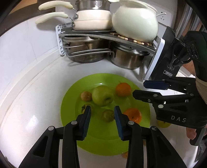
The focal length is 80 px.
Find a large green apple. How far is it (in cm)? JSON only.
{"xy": [102, 96], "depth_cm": 16.3}
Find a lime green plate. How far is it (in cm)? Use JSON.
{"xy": [72, 103], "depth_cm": 18.2}
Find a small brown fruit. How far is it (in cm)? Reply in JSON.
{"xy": [86, 96], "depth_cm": 18.0}
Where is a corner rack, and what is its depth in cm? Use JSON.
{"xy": [103, 34], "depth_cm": 21.1}
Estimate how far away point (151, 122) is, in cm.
17.0
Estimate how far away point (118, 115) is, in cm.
8.7
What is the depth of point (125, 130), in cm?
6.5
